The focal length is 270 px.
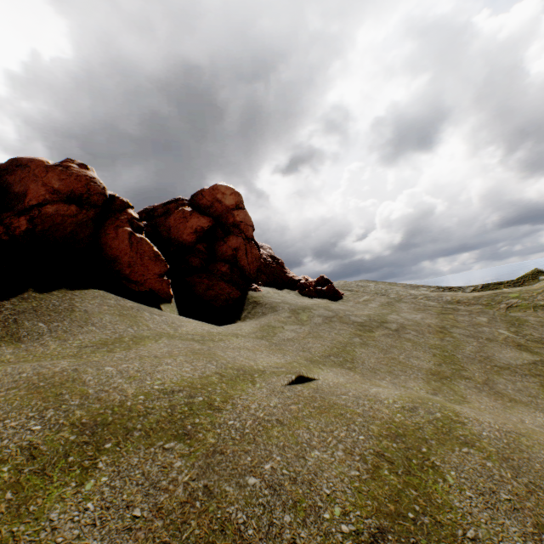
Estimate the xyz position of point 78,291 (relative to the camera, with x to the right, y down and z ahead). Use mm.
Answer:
(-6010, 594, 8453)

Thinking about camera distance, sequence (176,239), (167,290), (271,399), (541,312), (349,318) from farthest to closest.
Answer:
1. (541,312)
2. (176,239)
3. (349,318)
4. (167,290)
5. (271,399)

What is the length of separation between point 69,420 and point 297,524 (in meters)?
3.16

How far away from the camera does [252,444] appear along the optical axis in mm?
3689

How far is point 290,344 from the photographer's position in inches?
399

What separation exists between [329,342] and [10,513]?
9.63 metres

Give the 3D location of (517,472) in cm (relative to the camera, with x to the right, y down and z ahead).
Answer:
(358, 292, 397)

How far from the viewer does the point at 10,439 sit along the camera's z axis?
10.6 feet

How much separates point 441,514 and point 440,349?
32.6 feet

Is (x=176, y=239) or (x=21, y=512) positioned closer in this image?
(x=21, y=512)

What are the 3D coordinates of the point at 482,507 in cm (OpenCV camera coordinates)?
(258, 289, 334)

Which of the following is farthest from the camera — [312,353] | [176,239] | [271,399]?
[176,239]

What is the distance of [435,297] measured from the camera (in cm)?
3541

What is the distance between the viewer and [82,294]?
27.4 ft

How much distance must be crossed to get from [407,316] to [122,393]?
608 inches

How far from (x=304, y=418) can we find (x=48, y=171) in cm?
1197

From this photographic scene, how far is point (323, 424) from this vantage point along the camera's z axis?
439 centimetres

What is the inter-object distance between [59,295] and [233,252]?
1181 cm

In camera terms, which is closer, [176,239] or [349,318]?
[349,318]

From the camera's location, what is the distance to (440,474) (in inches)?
147

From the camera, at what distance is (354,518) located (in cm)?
299

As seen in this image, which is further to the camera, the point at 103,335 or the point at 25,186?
the point at 25,186

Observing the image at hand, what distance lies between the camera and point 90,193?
1048 centimetres
